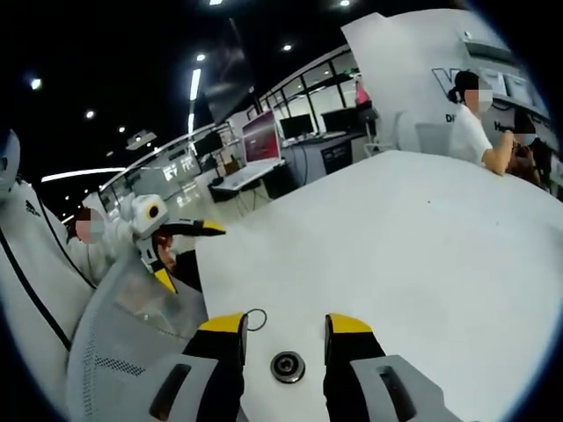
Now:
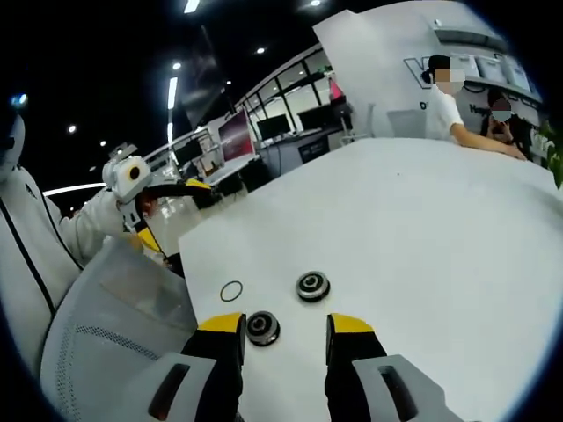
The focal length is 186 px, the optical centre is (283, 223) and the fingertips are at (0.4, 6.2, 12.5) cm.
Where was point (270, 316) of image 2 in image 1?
[296, 357]
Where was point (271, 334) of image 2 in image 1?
[297, 375]
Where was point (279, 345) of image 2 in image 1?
[303, 384]
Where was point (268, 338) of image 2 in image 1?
[294, 378]
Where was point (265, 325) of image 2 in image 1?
[292, 367]
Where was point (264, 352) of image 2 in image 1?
[288, 389]
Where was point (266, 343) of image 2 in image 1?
[291, 381]
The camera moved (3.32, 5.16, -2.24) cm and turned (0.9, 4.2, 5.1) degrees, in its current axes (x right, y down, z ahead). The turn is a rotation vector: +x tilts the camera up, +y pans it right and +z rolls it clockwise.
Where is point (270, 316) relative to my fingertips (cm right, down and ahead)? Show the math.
Same point in image 1: (296, 357)
Lens distortion: too large to triangulate
Depth by eye ≈ 20.1 cm
Right of the camera ≈ -1.6 cm
Down from the camera ≈ 11.1 cm
Offset = (right, down, depth) - fingertips = (-1.6, 11.1, 20.1) - (0.4, 6.2, 12.5) = (-2.0, 4.9, 7.6) cm
If I closed now, would that point be between the fingertips? no
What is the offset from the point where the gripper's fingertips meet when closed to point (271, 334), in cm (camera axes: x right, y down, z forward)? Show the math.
Same point in image 1: (297, 375)
Lens distortion: too large to triangulate
Depth by eye ≈ 18.1 cm
Right of the camera ≈ -1.4 cm
Down from the camera ≈ 12.4 cm
Offset = (right, down, depth) - fingertips = (-1.4, 12.4, 18.1) - (0.4, 6.2, 12.5) = (-1.8, 6.2, 5.6) cm
If I closed now, would that point be between the fingertips? no
